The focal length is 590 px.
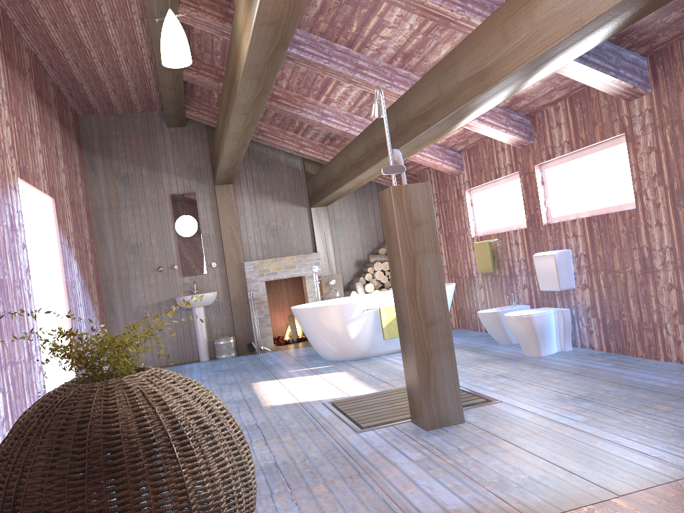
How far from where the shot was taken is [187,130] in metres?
8.62

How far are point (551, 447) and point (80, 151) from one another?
7250mm

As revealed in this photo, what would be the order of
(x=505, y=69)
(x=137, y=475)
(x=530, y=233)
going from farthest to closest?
(x=530, y=233), (x=505, y=69), (x=137, y=475)

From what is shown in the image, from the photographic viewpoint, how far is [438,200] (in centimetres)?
804

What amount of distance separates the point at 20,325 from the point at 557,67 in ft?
13.3

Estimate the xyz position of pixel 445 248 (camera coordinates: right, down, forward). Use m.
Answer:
(1.40, -0.10, 8.03)

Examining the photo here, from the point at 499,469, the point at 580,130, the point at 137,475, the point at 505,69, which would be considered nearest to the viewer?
the point at 137,475

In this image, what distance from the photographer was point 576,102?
5.01 meters

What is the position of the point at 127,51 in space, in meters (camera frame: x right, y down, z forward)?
(-2.28, -2.18, 6.30)

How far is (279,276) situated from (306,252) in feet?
1.97

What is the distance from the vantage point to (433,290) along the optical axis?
11.7ft

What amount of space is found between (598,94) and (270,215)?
5219 mm

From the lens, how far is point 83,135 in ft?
27.1

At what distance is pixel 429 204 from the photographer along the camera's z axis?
3.60 m

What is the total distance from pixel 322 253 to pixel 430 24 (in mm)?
4812

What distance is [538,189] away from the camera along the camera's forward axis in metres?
5.72

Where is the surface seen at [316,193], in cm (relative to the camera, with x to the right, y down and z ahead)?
(-37, -90, 843)

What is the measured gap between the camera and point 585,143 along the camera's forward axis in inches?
195

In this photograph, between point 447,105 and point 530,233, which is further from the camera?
point 530,233

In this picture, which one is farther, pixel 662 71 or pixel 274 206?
pixel 274 206

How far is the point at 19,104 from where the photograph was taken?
17.2 ft

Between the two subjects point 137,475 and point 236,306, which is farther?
point 236,306

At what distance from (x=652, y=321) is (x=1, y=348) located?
15.2 feet
